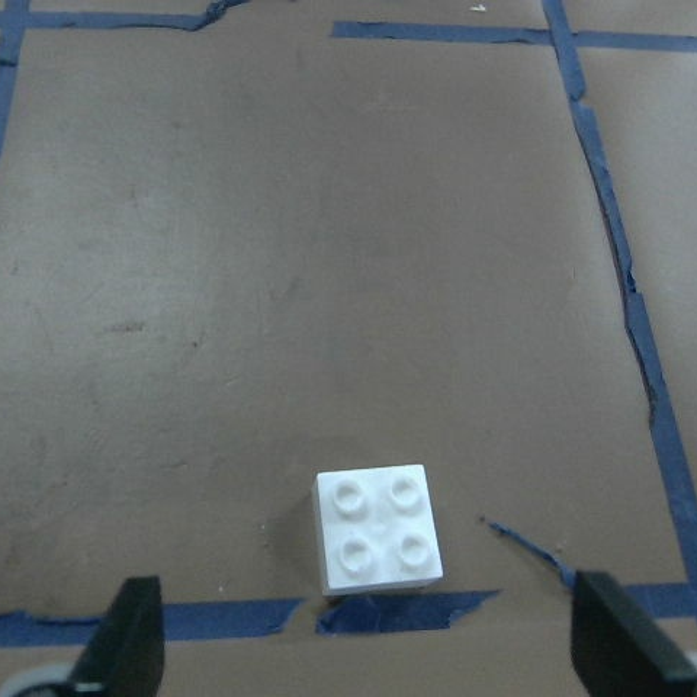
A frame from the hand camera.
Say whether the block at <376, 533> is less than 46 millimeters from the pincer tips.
yes
